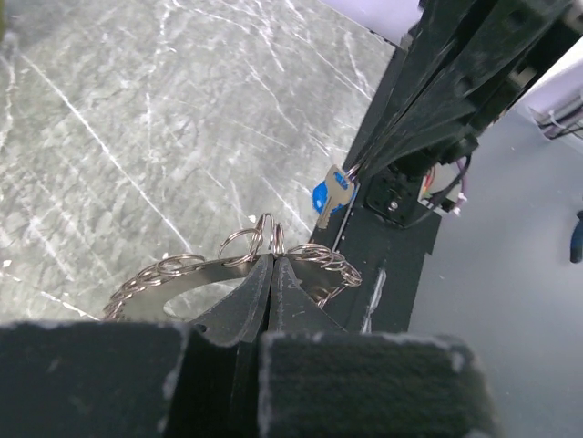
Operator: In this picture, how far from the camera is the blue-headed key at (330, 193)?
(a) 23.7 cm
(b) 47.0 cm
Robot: (a) 23.7 cm
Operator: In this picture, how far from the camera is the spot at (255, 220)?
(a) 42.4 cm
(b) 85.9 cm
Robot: (a) 42.4 cm
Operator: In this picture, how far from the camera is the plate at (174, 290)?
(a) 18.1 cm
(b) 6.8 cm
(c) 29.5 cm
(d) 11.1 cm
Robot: (a) 18.1 cm
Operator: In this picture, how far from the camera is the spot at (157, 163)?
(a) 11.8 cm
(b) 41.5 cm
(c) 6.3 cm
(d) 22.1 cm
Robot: (b) 41.5 cm
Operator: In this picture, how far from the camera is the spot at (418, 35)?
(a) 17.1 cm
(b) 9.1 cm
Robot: (a) 17.1 cm
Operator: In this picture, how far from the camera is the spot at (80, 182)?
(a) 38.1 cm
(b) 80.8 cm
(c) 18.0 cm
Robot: (a) 38.1 cm
